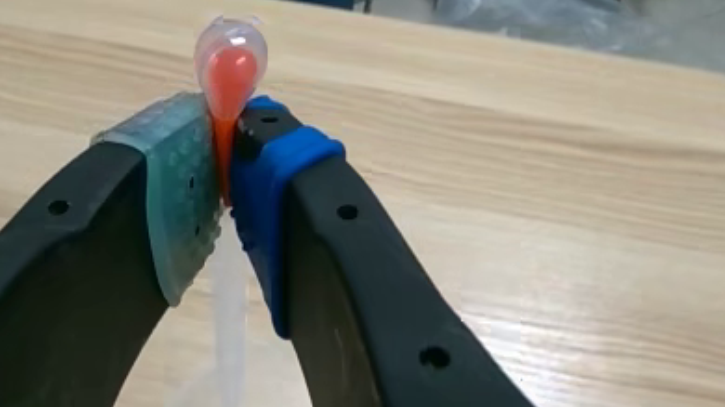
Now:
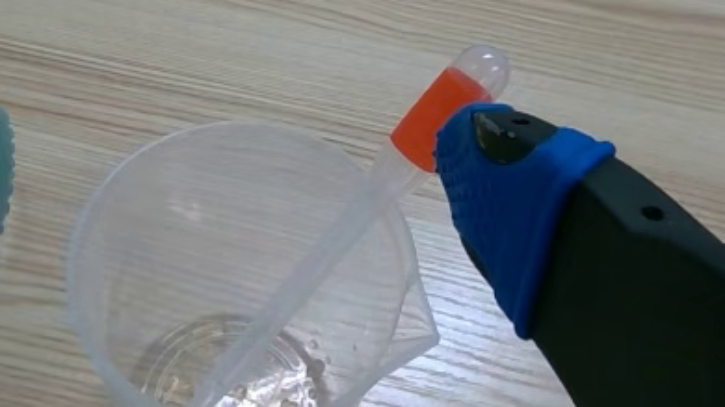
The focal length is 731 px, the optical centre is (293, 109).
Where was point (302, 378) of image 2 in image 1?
out of view
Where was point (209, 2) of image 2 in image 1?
hidden
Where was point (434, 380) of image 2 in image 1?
out of view
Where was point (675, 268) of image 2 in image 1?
on the gripper
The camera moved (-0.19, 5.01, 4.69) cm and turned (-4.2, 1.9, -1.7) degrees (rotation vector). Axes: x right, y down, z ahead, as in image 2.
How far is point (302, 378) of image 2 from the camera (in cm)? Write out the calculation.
In image 1: out of view, so can't triangulate
Depth ≈ 23.4 cm
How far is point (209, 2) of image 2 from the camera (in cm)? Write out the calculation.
In image 1: hidden, so can't triangulate
Depth ≈ 34.9 cm
